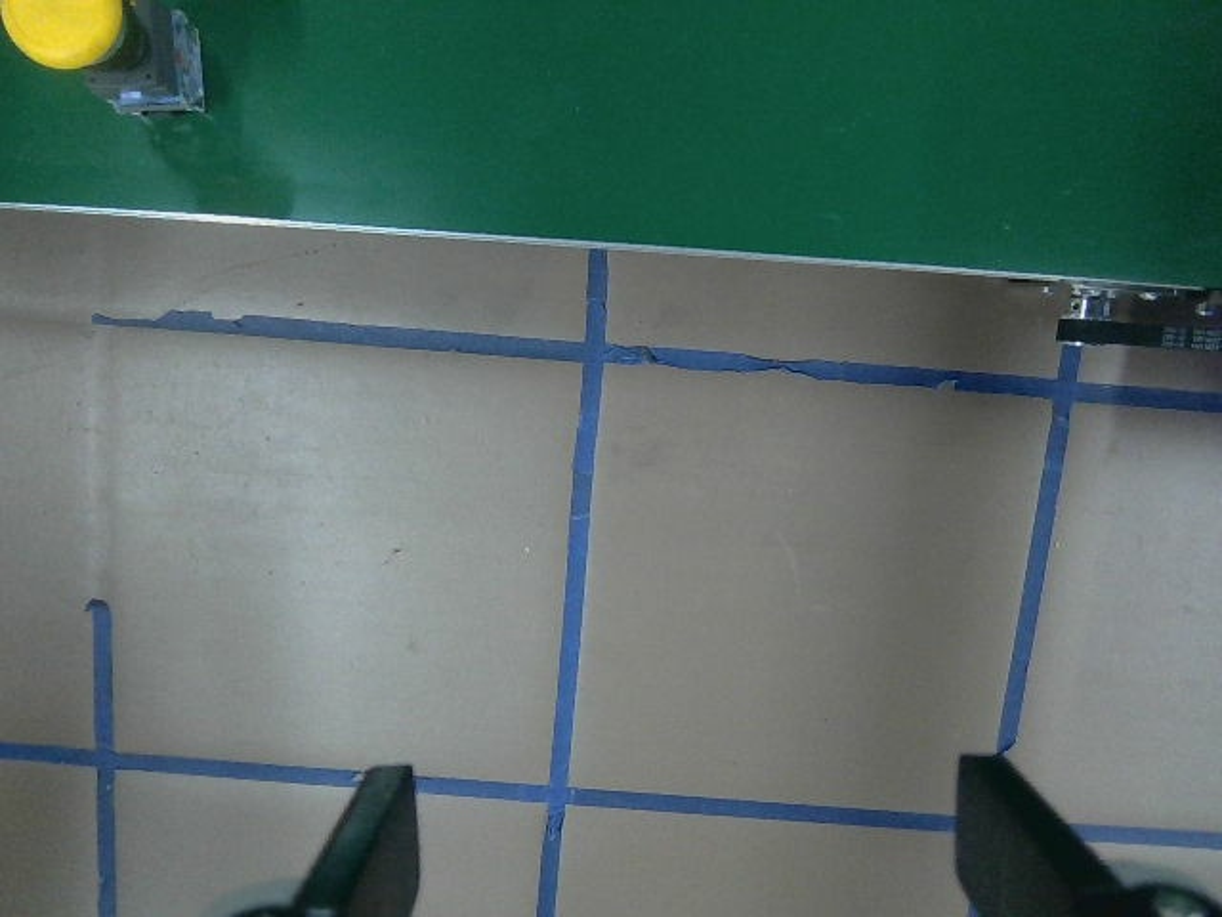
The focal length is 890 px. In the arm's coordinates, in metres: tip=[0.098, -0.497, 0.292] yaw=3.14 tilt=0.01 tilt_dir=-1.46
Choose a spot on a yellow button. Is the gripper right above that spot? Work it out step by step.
Yellow button: at (62, 33)
Spot straight below the gripper: (641, 514)
Gap right in the picture ≈ -0.195 m
Gap up in the picture ≈ 0.195 m
Picture right, in the arm's axes = (cos(yaw), sin(yaw)) = (cos(3.14), sin(3.14)) = (-1.000, 0.002)
Picture up, in the arm's axes = (-sin(yaw), cos(yaw)) = (-0.002, -1.000)
Move = gap right × picture right + gap up × picture up = -0.195 × (-1.000, 0.002) + 0.195 × (-0.002, -1.000) = (0.195, -0.195) m
Goal = tip + move = (0.098, -0.497) + (0.195, -0.195) = (0.293, -0.692) m
Length of the move = √(0.195² + (-0.195)²) = 0.276 m
Lined up (within 0.02 m)? 0.276 ≥ 0.02, so no
